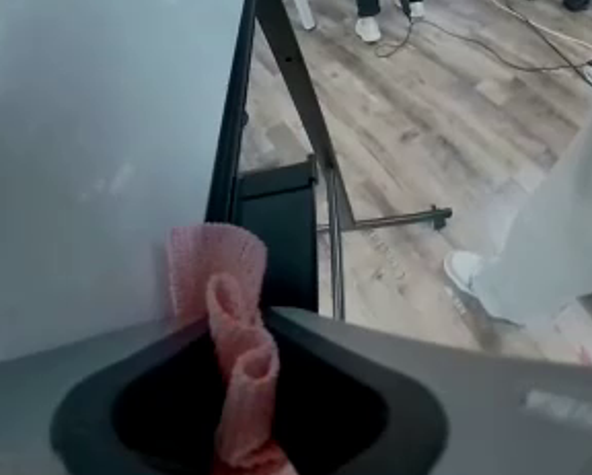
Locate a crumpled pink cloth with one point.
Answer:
(241, 391)

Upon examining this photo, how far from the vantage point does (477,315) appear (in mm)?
824

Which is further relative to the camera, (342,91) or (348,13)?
(348,13)

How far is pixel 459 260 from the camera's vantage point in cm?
89.0

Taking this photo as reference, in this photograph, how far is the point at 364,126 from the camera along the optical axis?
3.808ft

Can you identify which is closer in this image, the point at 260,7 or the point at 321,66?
the point at 260,7

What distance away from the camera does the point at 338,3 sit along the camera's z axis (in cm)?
157.0

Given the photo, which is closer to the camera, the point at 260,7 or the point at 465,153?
the point at 260,7

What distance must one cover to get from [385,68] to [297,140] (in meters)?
0.54

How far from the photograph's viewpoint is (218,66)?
0.17 m

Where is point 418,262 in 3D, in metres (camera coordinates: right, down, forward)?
(0.351, 0.079, 0.921)

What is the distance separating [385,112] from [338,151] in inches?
10.11

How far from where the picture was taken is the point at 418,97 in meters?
1.14

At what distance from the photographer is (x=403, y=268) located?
92.7 centimetres

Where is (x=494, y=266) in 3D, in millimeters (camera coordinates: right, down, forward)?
(552, 102, 855)

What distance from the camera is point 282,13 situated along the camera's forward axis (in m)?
0.35

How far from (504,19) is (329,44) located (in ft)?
2.93

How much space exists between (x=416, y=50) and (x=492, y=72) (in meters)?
0.36
